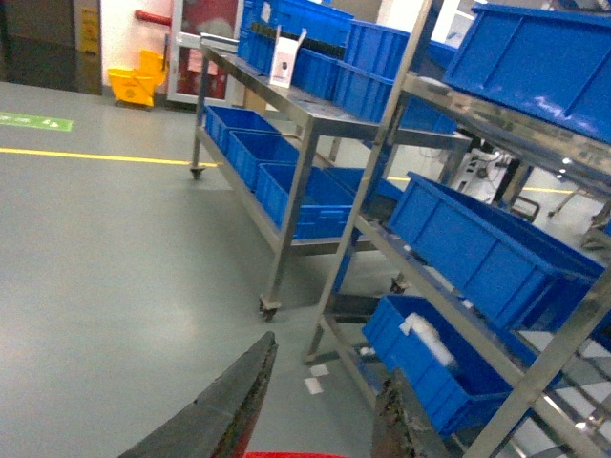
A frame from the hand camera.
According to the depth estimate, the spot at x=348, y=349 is 49.0 in from the camera.
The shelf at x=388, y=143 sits 42.1 in from the camera.
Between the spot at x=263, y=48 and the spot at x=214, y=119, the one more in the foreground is the spot at x=263, y=48.
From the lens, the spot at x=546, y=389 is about 27.9 in away.
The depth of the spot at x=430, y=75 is 42.8 in.
